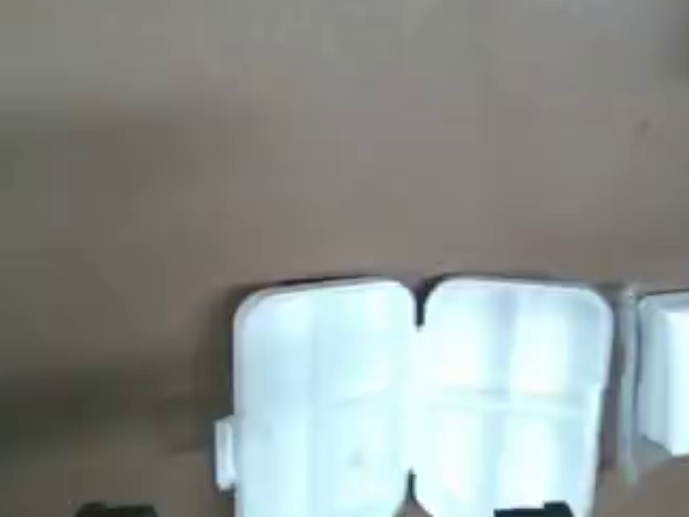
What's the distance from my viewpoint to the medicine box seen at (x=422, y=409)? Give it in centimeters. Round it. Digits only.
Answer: 35
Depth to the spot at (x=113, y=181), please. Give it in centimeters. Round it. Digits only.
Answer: 31
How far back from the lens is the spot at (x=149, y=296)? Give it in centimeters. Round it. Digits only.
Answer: 32
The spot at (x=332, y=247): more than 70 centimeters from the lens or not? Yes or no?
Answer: No
